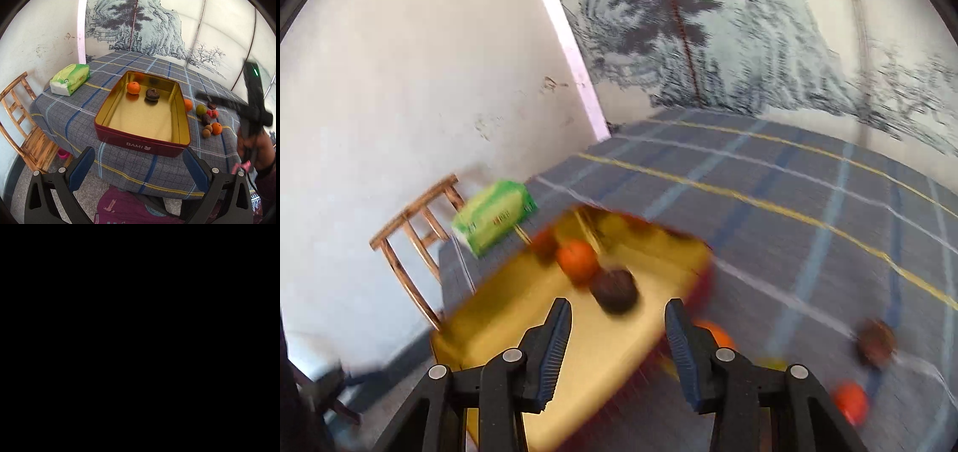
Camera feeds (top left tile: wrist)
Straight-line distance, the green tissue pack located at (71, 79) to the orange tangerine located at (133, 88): 19.9 cm.
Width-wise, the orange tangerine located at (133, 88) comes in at 4.1 cm.
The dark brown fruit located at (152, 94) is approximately 4.0 cm in width.
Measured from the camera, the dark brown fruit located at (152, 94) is 29.5 cm away.
